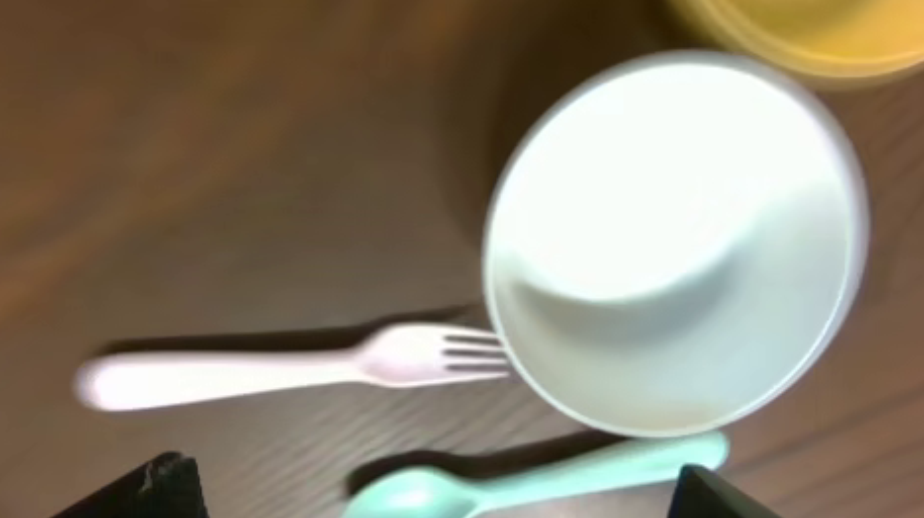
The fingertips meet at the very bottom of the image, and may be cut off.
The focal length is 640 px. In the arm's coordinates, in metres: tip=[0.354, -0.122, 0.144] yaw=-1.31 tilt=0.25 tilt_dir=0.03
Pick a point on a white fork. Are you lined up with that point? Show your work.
White fork: pixel (418, 352)
Going straight down, the gripper lands at: (405, 296)
Offset right in the picture ~ 0.005 m
Offset up in the picture ~ -0.021 m
Picture right, in the arm's axes = (cos(yaw), sin(yaw)) = (cos(-1.31), sin(-1.31)) = (0.258, -0.966)
Picture up, in the arm's axes = (-sin(yaw), cos(yaw)) = (0.966, 0.258)
Move = offset right * picture right + offset up * picture up = 0.005 * (0.258, -0.966) + (-0.021) * (0.966, 0.258) = (-0.019, -0.010) m
New position = tip + move = (0.354, -0.122) + (-0.019, -0.010) = (0.335, -0.132) m
Distance to move = sqrt((-0.019)**2 + (-0.010)**2) = 0.021 m
Lined up (within 0.02 m)? 0.021 >= 0.02, so no
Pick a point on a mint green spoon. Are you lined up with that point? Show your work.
Mint green spoon: pixel (414, 507)
Going straight down, the gripper lands at: (405, 296)
Offset right in the picture ~ 0.004 m
Offset up in the picture ~ -0.086 m
Picture right, in the arm's axes = (cos(yaw), sin(yaw)) = (cos(-1.31), sin(-1.31)) = (0.258, -0.966)
Picture up, in the arm's axes = (-sin(yaw), cos(yaw)) = (0.966, 0.258)
Move = offset right * picture right + offset up * picture up = 0.004 * (0.258, -0.966) + (-0.086) * (0.966, 0.258) = (-0.082, -0.026) m
New position = tip + move = (0.354, -0.122) + (-0.082, -0.026) = (0.272, -0.148) m
Distance to move = sqrt((-0.082)**2 + (-0.026)**2) = 0.086 m
Lined up (within 0.02 m)? 0.086 >= 0.02, so no
